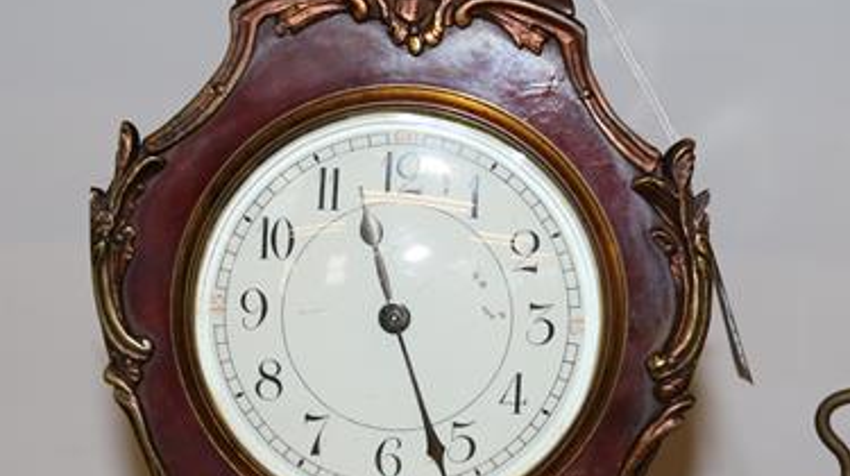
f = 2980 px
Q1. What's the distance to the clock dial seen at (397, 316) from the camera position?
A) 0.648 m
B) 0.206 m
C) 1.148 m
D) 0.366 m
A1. A) 0.648 m

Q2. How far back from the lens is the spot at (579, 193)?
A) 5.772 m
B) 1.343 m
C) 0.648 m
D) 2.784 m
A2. C) 0.648 m

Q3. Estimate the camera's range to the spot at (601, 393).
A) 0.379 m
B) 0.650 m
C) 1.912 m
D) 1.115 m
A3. B) 0.650 m

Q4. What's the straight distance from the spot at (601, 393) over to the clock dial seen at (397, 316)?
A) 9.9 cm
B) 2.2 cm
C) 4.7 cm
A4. C) 4.7 cm

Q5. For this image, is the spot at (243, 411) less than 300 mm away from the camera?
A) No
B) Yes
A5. A) No

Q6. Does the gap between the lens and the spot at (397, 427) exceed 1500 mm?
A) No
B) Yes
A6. A) No

